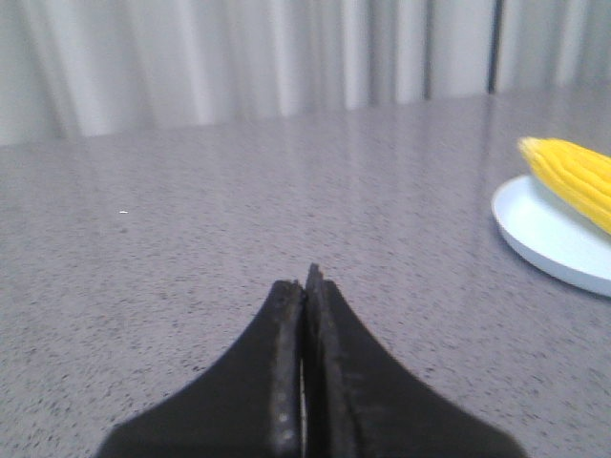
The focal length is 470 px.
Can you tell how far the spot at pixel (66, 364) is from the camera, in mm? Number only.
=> 291
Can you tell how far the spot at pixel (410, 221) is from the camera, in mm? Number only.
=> 423
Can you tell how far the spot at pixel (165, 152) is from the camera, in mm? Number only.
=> 634
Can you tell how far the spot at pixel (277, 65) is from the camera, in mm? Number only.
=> 717
